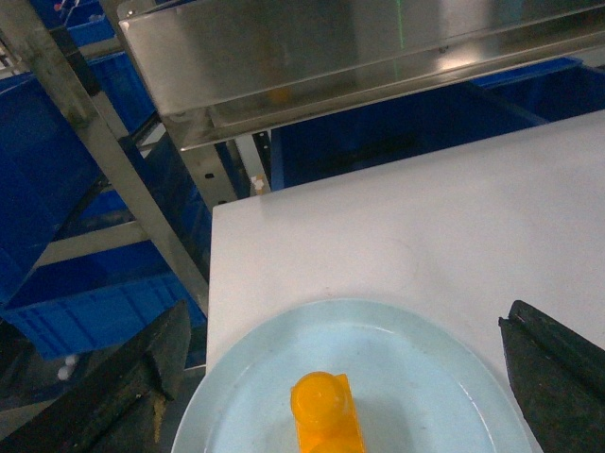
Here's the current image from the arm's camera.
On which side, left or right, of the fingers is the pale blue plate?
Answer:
Right, that's it.
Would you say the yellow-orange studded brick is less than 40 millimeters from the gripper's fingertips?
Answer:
no
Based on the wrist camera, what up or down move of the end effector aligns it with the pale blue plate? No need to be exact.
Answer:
Should be 117 millimeters down.
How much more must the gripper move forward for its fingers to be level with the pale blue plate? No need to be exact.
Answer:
Roughly 75 millimeters ahead of the tips.
